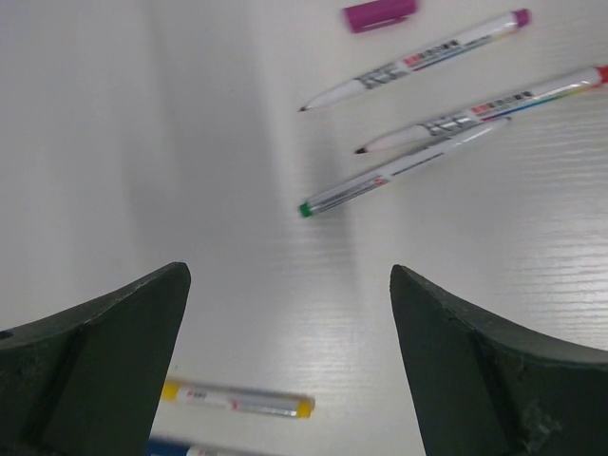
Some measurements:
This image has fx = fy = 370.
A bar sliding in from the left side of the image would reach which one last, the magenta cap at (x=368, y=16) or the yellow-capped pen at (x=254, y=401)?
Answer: The magenta cap
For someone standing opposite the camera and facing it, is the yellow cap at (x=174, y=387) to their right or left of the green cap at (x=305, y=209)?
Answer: Right
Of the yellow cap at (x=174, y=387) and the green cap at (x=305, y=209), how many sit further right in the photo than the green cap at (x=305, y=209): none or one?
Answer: None
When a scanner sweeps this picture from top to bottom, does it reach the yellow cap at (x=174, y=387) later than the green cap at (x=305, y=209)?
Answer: Yes
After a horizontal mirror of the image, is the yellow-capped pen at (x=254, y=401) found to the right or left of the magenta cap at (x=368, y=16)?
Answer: Right
